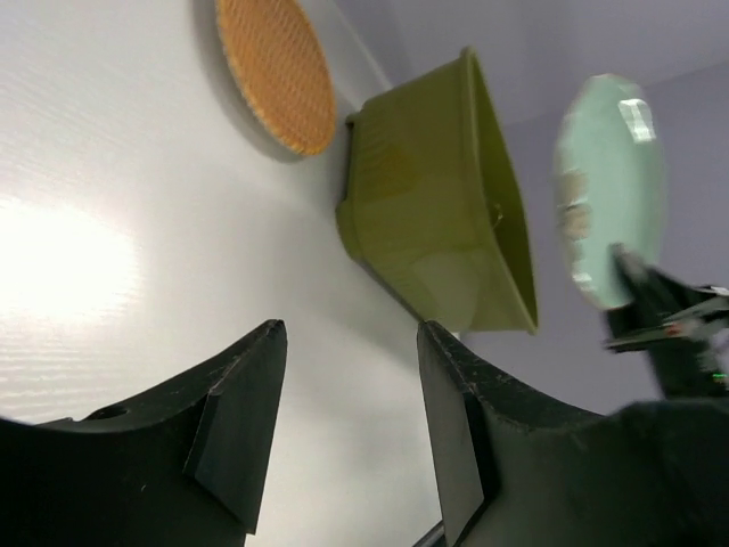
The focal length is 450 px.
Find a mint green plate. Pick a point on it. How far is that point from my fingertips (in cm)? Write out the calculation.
Where the fingertips would meet: pixel (350, 328), depth ≈ 14.9 cm
Mint green plate: pixel (611, 171), depth ≈ 37.7 cm
Forward = object depth − fingertip depth = 37.7 − 14.9 = 22.8 cm
Right of the fingertips ≈ 21.3 cm
Down from the fingertips ≈ -10.9 cm
Total distance = √(forward² + right² + down²) = √(22.8² + 21.3² + (-10.9)²) = 33.1 cm
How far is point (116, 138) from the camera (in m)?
0.260
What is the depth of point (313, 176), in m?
0.469
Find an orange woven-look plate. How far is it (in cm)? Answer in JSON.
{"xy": [277, 62], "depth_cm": 42.2}
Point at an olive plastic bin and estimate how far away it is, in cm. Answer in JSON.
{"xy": [431, 211], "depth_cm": 45.1}
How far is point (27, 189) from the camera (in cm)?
21.3
